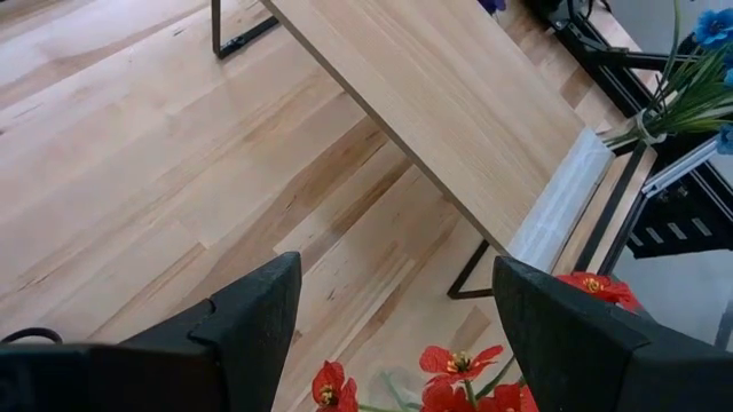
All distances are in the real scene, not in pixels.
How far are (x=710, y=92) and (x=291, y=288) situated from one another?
0.503 meters

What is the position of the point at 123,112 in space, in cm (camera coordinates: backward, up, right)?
(-37.6, 9.9, -25.1)

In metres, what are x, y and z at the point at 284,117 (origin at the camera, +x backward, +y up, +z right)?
(-0.438, 0.109, -0.099)

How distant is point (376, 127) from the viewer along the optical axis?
479 millimetres

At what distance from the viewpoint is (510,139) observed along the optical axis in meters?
0.357

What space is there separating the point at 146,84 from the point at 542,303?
1.448 feet

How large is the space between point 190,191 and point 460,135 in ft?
0.901

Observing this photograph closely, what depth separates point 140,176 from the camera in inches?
14.46

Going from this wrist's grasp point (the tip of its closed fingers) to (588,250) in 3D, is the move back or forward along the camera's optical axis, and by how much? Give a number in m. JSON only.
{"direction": "forward", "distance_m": 0.203}

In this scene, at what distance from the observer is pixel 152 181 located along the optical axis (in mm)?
370

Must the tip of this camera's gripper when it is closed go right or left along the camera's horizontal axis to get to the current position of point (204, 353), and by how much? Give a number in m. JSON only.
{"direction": "left", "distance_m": 0.034}

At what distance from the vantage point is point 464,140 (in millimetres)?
335

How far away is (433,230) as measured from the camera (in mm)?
470

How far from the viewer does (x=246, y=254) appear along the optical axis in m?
0.384

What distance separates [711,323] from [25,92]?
2.641m

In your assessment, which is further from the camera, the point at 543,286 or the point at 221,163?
the point at 221,163

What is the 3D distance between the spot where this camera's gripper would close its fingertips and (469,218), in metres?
0.227

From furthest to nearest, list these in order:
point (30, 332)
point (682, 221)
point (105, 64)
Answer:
1. point (682, 221)
2. point (105, 64)
3. point (30, 332)

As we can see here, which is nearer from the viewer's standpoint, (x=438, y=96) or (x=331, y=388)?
(x=331, y=388)

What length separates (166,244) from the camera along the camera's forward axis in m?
0.360

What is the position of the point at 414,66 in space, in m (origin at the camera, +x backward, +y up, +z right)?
(-0.336, 0.129, 0.041)

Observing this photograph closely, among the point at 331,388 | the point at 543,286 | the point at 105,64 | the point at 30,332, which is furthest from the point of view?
the point at 105,64

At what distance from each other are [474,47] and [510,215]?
174mm

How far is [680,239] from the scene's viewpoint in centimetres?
73.9

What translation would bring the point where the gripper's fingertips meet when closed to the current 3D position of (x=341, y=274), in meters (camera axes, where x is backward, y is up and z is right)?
(-0.305, -0.053, -0.040)

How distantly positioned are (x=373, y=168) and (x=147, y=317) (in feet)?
0.940

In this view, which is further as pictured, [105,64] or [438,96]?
[105,64]
